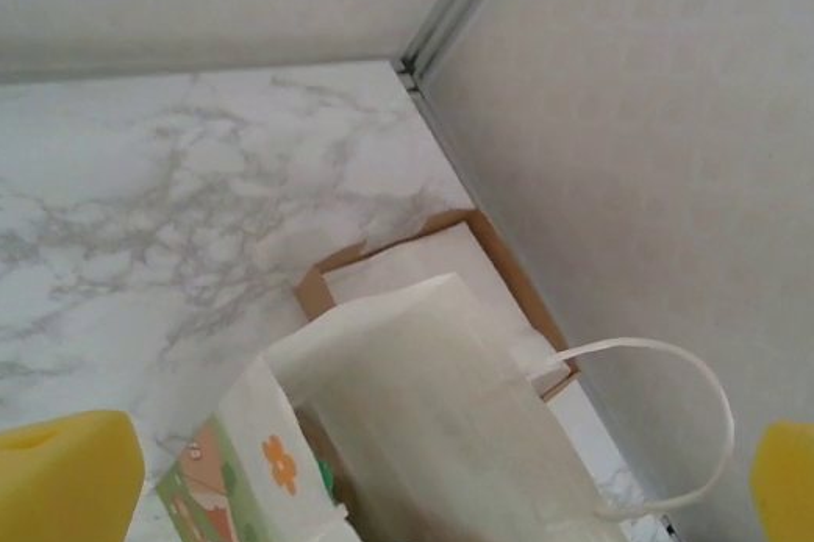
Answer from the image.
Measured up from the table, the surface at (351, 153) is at 0.0 inches.
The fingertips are 16.2 inches off the table.
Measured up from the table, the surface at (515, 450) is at 9.1 inches.
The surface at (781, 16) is 13.8 inches above the table.
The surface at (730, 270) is 7.3 inches above the table.
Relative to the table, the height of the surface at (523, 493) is 8.6 inches.
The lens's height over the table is 19.5 inches.
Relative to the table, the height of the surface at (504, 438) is 9.0 inches.
